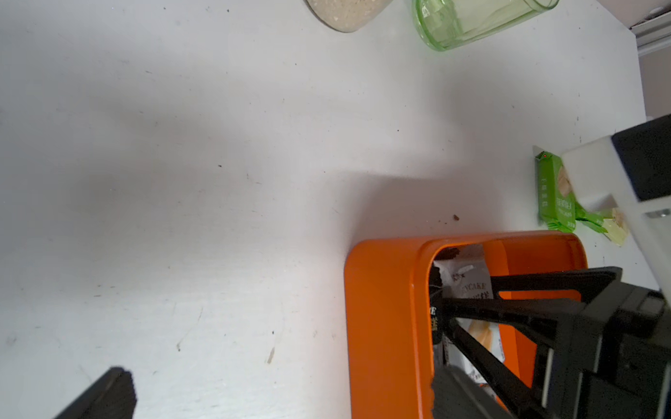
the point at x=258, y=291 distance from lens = 177mm
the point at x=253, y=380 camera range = 171mm
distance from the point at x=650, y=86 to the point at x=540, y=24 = 402mm
